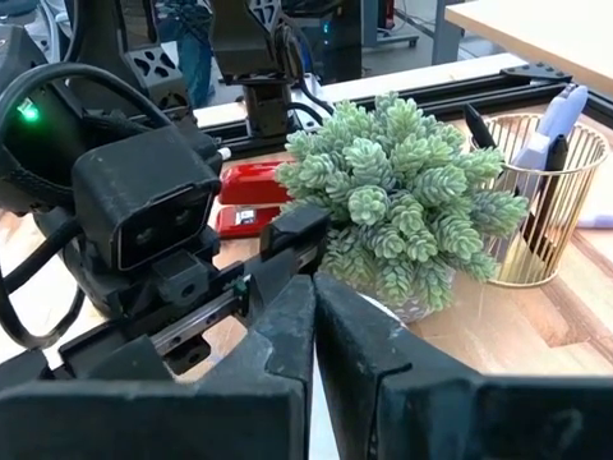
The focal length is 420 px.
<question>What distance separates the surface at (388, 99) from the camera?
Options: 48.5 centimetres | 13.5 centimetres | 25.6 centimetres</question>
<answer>25.6 centimetres</answer>
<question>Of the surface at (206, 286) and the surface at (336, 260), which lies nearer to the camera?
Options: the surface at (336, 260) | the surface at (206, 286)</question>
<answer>the surface at (206, 286)</answer>
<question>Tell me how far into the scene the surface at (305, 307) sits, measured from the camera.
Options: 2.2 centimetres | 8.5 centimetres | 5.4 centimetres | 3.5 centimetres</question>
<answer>8.5 centimetres</answer>
